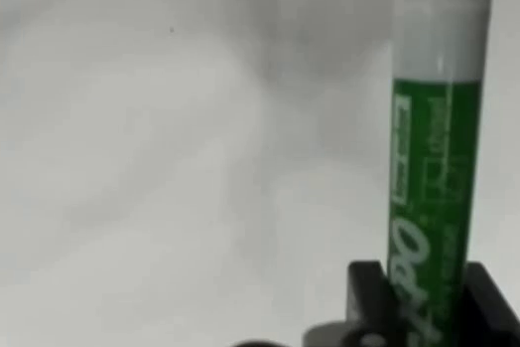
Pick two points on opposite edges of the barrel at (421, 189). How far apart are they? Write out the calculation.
Real size ~ 1.8 cm
Opposite edges: (389, 187), (473, 194)
Size in the image = sqrt((473 - 389)**2 + (194 - 187)**2) = 84 px
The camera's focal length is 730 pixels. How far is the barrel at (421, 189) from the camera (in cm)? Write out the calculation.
Distance from the camera = focal length * real size / size in the image = 730 * 1.8 / 84 = 15.6 cm
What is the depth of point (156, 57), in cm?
26.4
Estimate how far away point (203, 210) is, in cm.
29.0
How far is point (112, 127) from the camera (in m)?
0.28
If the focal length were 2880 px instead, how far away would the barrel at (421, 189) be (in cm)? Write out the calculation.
Distance from the camera = focal length * real size / size in the image = 2880 * 1.8 / 84 = 61.7 cm
